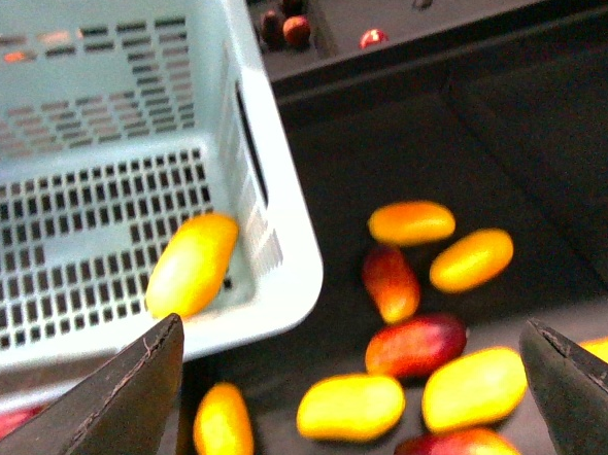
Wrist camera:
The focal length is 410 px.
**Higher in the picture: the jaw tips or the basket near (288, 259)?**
The basket near (288, 259)

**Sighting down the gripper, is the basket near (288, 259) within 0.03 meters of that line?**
No

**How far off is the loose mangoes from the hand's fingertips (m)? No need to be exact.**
0.33 meters

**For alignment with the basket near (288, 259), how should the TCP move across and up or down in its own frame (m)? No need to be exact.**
Left by 0.03 meters; down by 0.07 meters

